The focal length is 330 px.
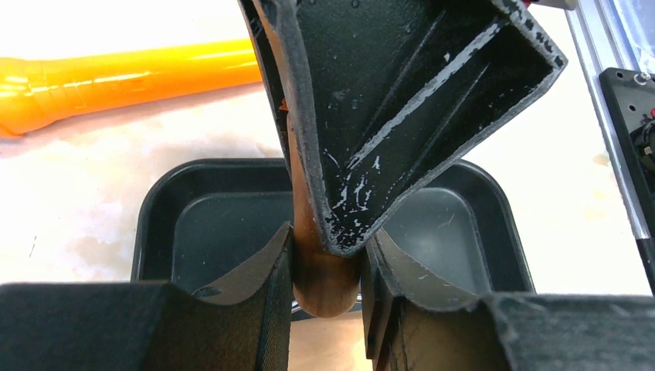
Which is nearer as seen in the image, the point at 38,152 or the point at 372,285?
the point at 372,285

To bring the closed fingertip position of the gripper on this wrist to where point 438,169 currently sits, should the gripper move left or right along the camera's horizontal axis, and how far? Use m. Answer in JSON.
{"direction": "right", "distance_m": 0.029}

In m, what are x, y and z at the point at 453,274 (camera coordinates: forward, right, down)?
(0.234, 0.085, 0.063)

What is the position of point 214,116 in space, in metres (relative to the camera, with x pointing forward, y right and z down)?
(0.250, -0.089, -0.052)

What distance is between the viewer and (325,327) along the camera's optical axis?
8.09 inches

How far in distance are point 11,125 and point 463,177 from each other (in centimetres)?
29.7

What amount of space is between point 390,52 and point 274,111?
0.167 ft

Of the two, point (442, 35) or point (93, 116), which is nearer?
point (442, 35)

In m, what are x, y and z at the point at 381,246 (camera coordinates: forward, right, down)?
(0.109, 0.016, 0.020)

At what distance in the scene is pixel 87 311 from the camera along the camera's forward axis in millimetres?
32

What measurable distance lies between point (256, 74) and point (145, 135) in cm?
9.3

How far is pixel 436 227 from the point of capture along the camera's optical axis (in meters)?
0.245

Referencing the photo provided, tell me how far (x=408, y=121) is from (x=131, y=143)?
0.216 metres

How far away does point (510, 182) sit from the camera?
0.273 meters

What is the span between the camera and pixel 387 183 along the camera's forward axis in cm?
9.7

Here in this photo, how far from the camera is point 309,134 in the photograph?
76 mm

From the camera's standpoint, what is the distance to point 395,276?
0.281ft

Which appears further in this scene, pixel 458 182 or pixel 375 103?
pixel 458 182

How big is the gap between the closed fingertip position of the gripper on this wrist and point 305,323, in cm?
8.7

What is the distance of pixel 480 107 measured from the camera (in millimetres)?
85

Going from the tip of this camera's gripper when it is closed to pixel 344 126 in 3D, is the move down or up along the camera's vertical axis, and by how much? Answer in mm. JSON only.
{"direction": "up", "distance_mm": 34}

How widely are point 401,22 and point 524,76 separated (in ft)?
0.106

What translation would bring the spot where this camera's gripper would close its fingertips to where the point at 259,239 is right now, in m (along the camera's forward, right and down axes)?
(0.070, -0.049, 0.016)

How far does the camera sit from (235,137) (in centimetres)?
24.6

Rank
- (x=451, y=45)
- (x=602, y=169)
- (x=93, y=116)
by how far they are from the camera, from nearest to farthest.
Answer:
(x=451, y=45), (x=93, y=116), (x=602, y=169)

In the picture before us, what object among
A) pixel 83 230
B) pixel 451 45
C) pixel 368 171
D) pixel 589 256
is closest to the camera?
pixel 451 45

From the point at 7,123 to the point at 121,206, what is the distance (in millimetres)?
78
